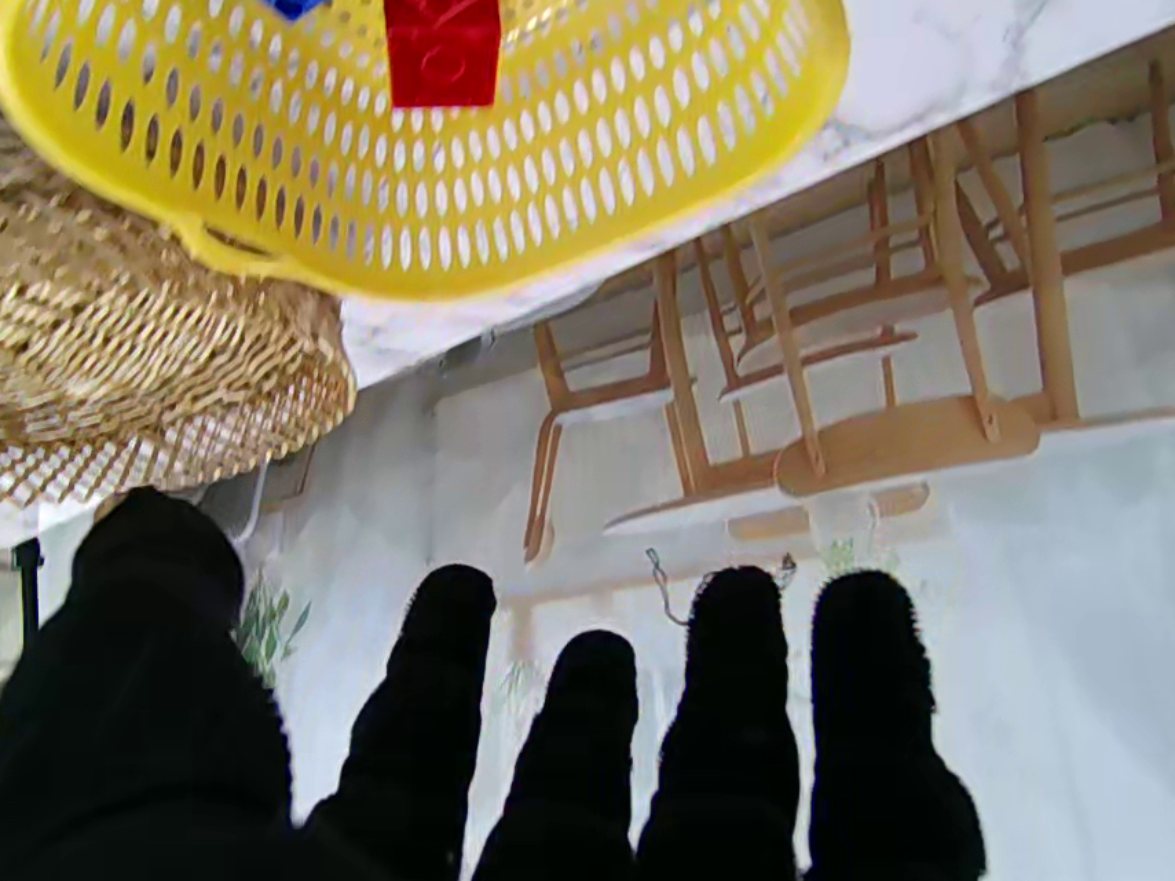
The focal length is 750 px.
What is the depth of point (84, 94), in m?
0.173
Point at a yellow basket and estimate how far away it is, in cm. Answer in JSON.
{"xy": [205, 106], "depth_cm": 20.2}
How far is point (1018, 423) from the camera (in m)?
0.529
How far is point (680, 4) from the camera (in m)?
0.213
